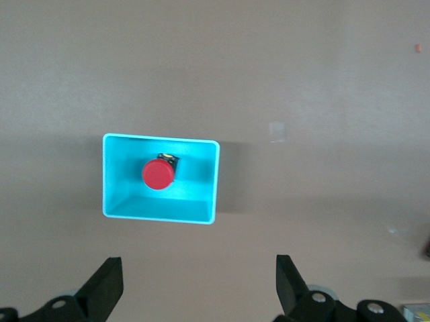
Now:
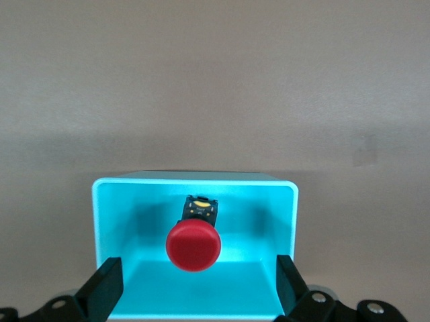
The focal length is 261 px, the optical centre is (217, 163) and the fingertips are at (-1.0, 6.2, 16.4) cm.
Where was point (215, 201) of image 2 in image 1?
[178, 157]
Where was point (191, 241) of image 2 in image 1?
[156, 171]
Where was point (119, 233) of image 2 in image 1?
[117, 172]
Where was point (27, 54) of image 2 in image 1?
[65, 58]
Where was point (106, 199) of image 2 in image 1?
[110, 147]
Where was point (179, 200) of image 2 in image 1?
[155, 155]
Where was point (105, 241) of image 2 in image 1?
[108, 176]
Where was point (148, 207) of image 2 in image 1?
[136, 160]
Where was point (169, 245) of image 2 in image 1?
[144, 173]
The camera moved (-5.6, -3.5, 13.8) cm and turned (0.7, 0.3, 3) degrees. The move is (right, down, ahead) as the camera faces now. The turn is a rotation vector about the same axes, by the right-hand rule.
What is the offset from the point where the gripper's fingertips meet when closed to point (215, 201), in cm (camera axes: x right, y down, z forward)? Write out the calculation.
Match in image 1: (178, 157)
Lens distortion: small
Without the rotation = (178, 157) rotated by (-0.7, -0.3, -3) degrees = (176, 162)
Disparity in x = 176 - 215 = -39 px
Pixels from centre = 176 - 217 = -41 px
Depth = (focal length * move right - pixels from centre * move ahead) / disparity = (261 * (-5.6) - (-41) * 13.8) / (-39) = (-1461.6 - (-565.8)) / (-39) = -895.8 / (-39) = 23.0 cm
Right of the camera = (x - centre x) * depth / focal length = (215 - 217) * 23.0 / 261 = -0.2 cm
Down from the camera = (y - centre y) * depth / focal length = (201 - 163) * 23.0 / 261 = 3.3 cm
Offset = (right, down, depth) - fingertips = (-0.2, 3.3, 23.0) - (-1.0, 6.2, 16.4) = (0.8, -2.9, 6.6) cm
Between the fingers? no
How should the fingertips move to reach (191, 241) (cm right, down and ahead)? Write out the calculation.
Match in image 1: (156, 171)
Lens distortion: small
Without the rotation = (156, 171) rotated by (-0.7, -0.3, -3) degrees = (155, 177)
Disparity in y = 177 - 241 = -64 px
Pixels from centre = 177 - 163 = 14 px
Depth = (focal length * move down - pixels from centre * move ahead) / disparity = (261 * (-3.5) - 14 * 13.8) / (-64) = (-913.5 - 193.2) / (-64) = -1106.7 / (-64) = 17.3 cm
Right of the camera = (x - centre x) * depth / focal length = (191 - 217) * 17.3 / 261 = -1.7 cm
Down from the camera = (y - centre y) * depth / focal length = (241 - 163) * 17.3 / 261 = 5.2 cm
Offset = (right, down, depth) - fingertips = (-1.7, 5.2, 17.3) - (-1.0, 6.2, 16.4) = (-0.7, -1.0, 0.9) cm
Between the fingers? maybe
